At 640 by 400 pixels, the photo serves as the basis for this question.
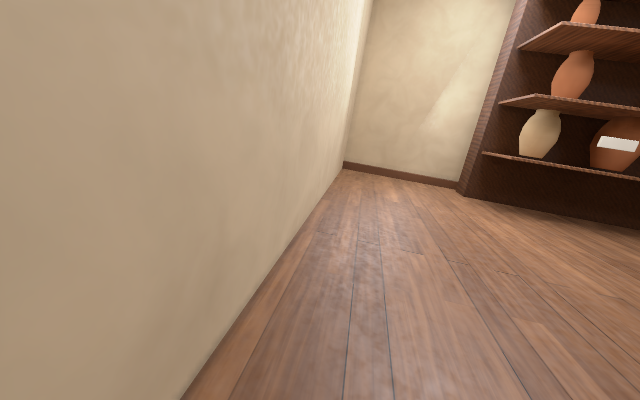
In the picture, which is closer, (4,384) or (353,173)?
(4,384)

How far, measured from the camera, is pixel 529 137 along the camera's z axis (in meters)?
2.831

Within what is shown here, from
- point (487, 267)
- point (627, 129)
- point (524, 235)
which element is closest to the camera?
point (487, 267)

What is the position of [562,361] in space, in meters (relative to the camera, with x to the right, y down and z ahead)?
(0.821, 0.547, 0.878)

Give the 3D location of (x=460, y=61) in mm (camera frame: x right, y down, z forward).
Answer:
(1944, -1917, 3586)

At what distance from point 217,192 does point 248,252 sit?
0.314 m

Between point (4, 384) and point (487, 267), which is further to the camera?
point (487, 267)

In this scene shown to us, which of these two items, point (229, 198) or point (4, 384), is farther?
point (229, 198)

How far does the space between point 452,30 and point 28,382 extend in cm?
459.4

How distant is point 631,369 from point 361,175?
3.099 meters

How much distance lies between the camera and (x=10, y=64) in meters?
0.208

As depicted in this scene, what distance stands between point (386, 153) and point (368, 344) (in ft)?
11.736

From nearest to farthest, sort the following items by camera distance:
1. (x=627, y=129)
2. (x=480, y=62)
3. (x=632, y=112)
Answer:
(x=632, y=112) < (x=627, y=129) < (x=480, y=62)

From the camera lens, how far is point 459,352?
843 millimetres

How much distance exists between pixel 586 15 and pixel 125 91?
154.24 inches

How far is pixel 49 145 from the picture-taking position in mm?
244

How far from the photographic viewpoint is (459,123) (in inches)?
148.91

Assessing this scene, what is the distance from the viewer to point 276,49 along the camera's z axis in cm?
71.1

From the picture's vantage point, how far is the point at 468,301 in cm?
113.1

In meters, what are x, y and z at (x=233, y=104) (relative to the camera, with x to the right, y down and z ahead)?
(-0.184, -0.203, 0.550)

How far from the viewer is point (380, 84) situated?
383.6 centimetres

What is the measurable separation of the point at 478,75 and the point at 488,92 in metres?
0.412

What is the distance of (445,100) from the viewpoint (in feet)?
12.268
